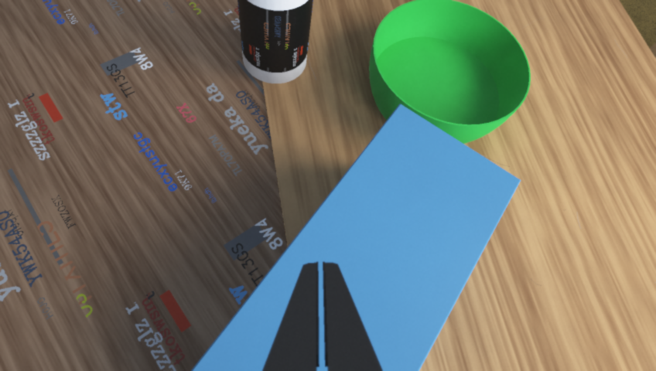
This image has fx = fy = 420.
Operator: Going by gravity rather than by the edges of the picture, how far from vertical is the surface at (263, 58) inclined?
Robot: approx. 0°
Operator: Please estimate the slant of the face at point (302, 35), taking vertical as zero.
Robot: approx. 0°
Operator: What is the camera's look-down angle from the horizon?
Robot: approx. 64°
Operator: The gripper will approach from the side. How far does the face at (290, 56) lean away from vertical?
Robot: approx. 0°
